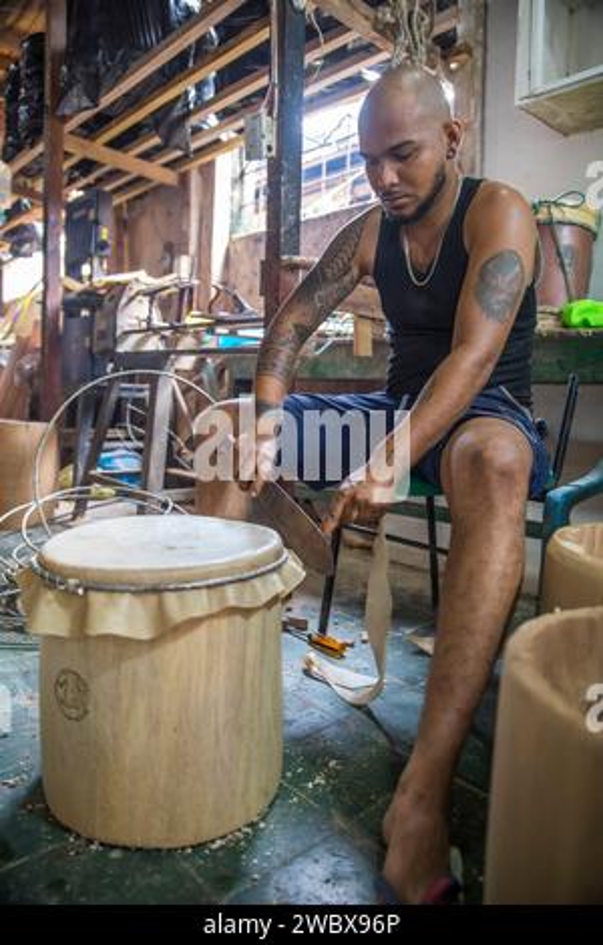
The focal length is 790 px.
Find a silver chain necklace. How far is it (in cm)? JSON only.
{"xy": [439, 250], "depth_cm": 144.8}
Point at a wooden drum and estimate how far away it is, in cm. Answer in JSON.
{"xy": [161, 676], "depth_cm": 102.4}
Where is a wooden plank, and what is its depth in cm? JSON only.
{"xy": [232, 95], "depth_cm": 373.5}
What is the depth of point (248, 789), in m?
1.104
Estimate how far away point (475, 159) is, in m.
2.362
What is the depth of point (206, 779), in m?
1.057
